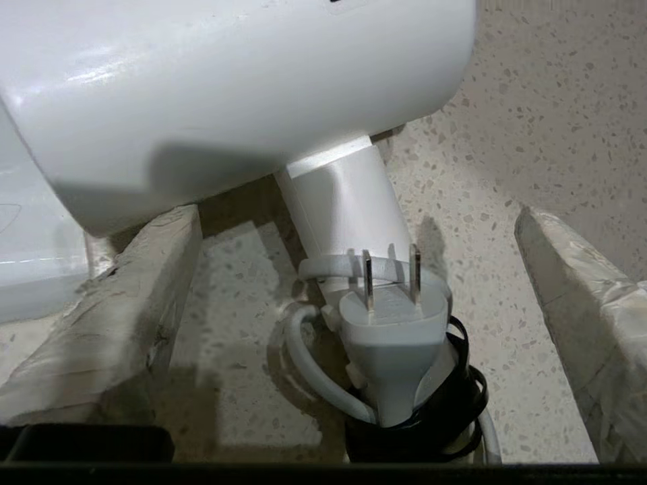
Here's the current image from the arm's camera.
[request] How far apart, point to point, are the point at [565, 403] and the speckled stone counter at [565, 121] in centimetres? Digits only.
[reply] 13.8
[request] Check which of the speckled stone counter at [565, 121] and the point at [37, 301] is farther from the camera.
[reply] speckled stone counter at [565, 121]
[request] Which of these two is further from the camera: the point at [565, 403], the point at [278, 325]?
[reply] point at [565, 403]
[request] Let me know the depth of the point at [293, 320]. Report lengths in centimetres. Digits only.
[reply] 16.0
